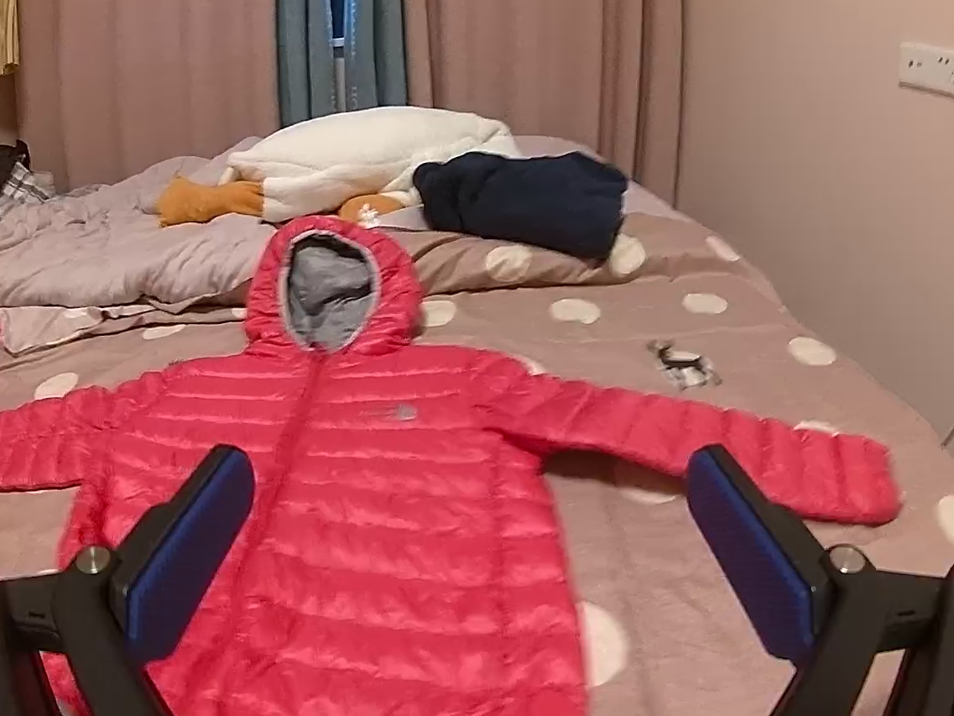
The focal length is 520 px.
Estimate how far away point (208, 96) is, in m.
1.275
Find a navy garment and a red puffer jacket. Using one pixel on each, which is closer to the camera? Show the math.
Navy garment: pixel (559, 201), depth ≈ 73.4 cm
Red puffer jacket: pixel (377, 653), depth ≈ 23.2 cm
Depths: 23.2 < 73.4
Closer: red puffer jacket
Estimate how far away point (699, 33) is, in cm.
128.1
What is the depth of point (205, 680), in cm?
18.8
